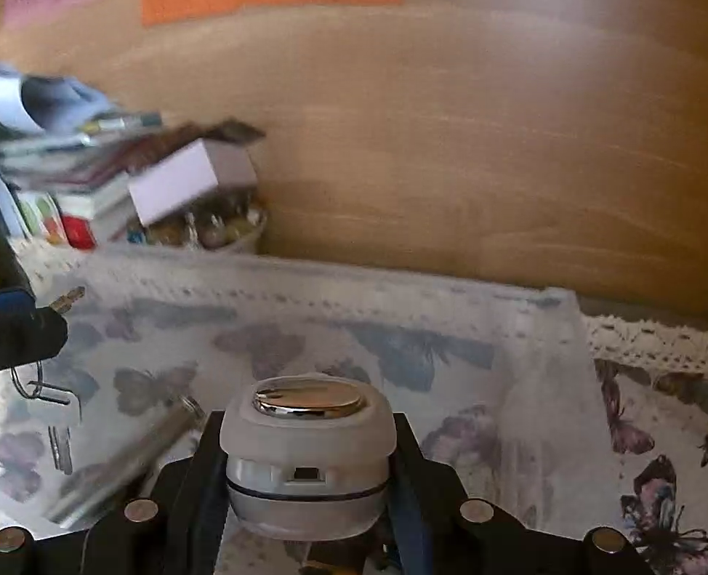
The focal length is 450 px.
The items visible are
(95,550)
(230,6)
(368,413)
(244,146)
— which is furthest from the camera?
(244,146)

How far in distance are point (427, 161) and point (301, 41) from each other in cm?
12.5

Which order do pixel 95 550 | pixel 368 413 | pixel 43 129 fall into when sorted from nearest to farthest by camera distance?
1. pixel 95 550
2. pixel 368 413
3. pixel 43 129

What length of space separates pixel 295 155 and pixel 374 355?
167 millimetres

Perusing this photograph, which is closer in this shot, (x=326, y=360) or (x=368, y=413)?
(x=368, y=413)

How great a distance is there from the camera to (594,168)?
0.925 ft

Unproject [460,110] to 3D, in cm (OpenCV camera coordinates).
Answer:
(7.5, -12.2, 28.7)

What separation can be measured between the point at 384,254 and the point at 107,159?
22.2 centimetres

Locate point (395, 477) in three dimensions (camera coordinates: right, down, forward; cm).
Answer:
(1.0, 4.2, 9.4)

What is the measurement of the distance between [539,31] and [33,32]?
435 millimetres

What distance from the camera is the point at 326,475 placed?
86mm

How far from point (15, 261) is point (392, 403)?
0.966 feet

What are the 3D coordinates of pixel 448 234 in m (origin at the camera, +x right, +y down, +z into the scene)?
(0.073, -0.041, 0.338)

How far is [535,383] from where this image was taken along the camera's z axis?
0.787ft

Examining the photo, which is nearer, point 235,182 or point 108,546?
point 108,546

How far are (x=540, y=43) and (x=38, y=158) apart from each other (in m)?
0.347

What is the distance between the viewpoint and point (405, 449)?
0.100 metres

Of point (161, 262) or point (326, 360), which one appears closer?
point (326, 360)

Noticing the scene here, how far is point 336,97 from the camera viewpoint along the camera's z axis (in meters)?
0.300

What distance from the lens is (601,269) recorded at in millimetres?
319

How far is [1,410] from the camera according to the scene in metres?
0.204

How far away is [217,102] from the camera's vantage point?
1.045ft

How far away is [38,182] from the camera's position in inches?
9.93
